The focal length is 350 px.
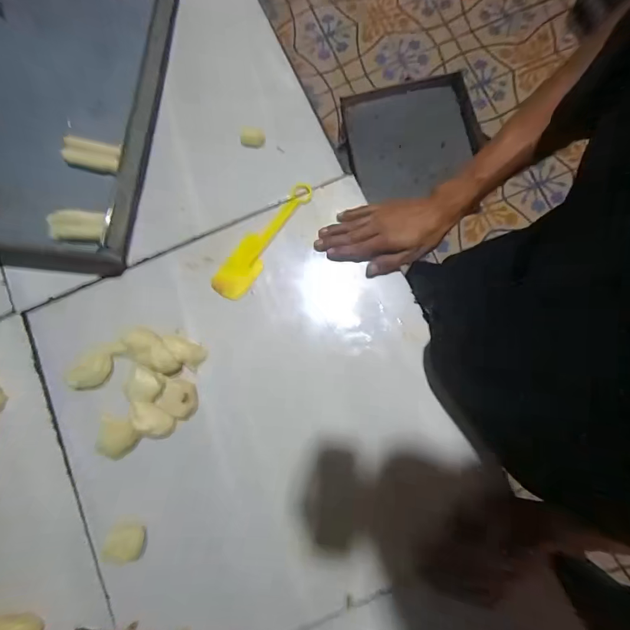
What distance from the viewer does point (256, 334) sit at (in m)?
0.470

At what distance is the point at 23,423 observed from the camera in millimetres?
453

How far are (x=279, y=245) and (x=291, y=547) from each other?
380 millimetres

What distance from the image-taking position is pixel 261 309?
476mm

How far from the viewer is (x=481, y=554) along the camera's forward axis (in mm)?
390

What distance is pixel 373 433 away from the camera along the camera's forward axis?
437mm

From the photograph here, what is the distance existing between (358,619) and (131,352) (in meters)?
0.413

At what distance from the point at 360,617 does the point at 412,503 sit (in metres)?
0.138

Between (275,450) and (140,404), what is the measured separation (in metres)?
0.181

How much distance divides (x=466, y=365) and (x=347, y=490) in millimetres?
212

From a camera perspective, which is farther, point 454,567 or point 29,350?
point 29,350

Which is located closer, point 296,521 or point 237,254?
point 296,521

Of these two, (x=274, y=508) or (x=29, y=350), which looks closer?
(x=274, y=508)

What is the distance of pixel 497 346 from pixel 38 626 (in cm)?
63.8

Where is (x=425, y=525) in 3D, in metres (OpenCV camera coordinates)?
(0.129, 0.247, 0.407)

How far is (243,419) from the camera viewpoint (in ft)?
1.442

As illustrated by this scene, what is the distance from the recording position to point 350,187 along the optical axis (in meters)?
0.491

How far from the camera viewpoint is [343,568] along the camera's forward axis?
410 mm

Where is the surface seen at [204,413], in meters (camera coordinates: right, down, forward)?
(-0.138, 0.124, 0.437)

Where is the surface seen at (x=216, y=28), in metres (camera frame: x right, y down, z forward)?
(-0.140, -0.408, 0.496)

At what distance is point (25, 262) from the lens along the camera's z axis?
482 millimetres
